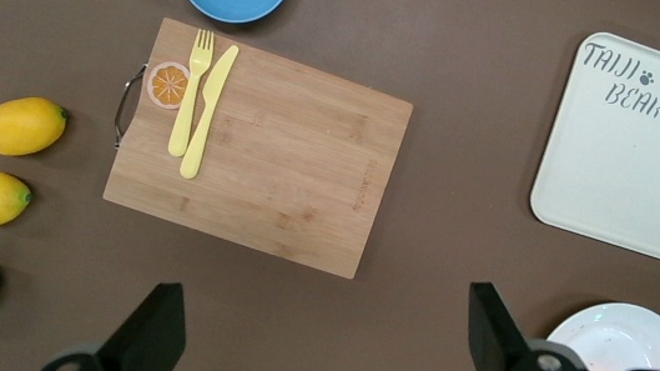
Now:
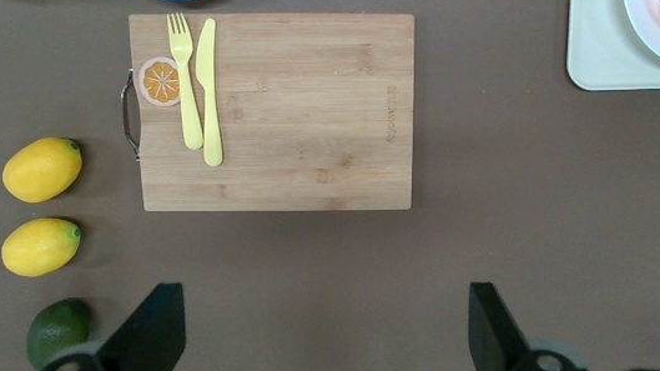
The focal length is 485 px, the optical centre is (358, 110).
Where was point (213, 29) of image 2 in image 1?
[235, 56]
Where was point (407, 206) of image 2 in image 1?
[350, 276]
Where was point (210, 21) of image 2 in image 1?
[234, 48]
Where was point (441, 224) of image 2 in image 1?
[375, 304]
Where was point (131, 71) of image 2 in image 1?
[145, 66]
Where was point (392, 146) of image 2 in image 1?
[355, 215]
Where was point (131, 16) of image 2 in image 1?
[166, 19]
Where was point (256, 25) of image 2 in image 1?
[273, 66]
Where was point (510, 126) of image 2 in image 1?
[466, 233]
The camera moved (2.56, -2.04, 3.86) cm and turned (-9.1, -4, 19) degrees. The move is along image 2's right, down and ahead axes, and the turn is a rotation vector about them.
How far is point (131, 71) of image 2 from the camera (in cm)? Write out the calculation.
Match in image 1: (145, 66)
Lens distortion: small
With the camera's turn undone = (145, 66) rotated by (9.1, 4, -19) degrees = (166, 57)
Shift in x = 166 - 131 = 35 px
Pixels from centre = 166 - 358 = -192 px
Depth = (focal length * move right - pixels from centre * move ahead) / shift = (485 * 2.56 - (-192) * 3.86) / 35 = (1241.6 - (-741.12)) / 35 = 1982.72 / 35 = 56.6 cm
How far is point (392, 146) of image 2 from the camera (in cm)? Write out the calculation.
Match in image 1: (355, 215)
Lens distortion: small
With the camera's turn undone = (355, 215) rotated by (9.1, 4, -19) degrees = (409, 128)
Shift in y = 128 - 146 = -18 px
Pixels from centre = 128 - 110 = 18 px
Depth = (focal length * move down - pixels from centre * move ahead) / shift = (485 * (-2.04) - 18 * 3.86) / (-18) = (-989.4 - 69.48) / (-18) = -1058.88 / (-18) = 58.8 cm
